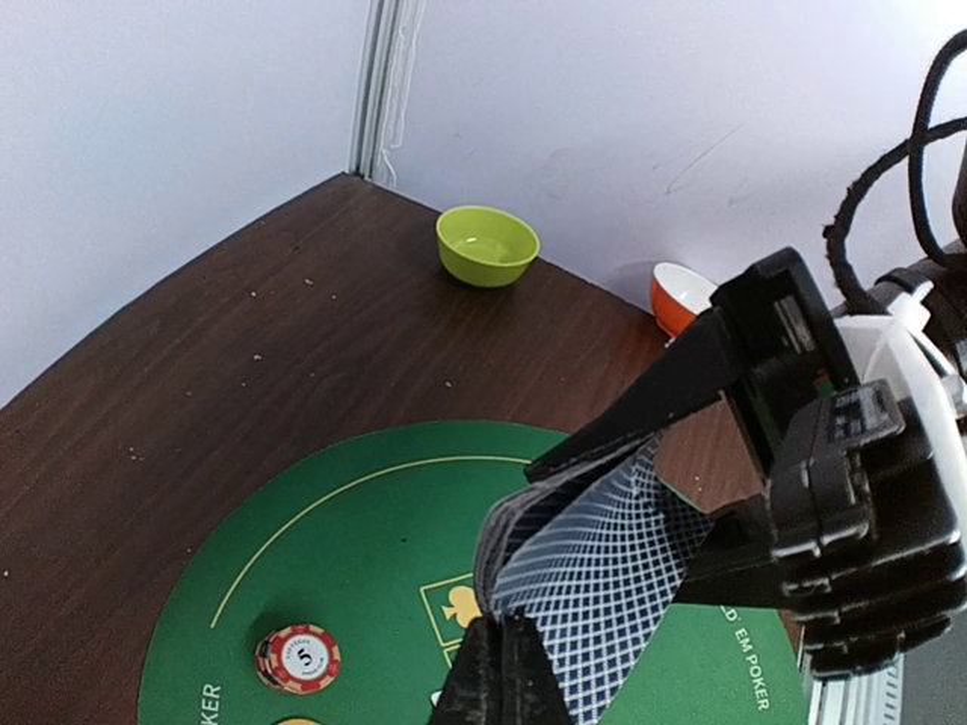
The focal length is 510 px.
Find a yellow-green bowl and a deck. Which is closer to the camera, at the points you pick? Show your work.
Yellow-green bowl: pixel (487, 245), depth ≈ 57.5 cm
Deck: pixel (606, 565), depth ≈ 12.2 cm
Comparison: 12.2 < 57.5
Answer: deck
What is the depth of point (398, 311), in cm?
49.2
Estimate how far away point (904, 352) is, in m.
0.074
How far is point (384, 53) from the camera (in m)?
0.560
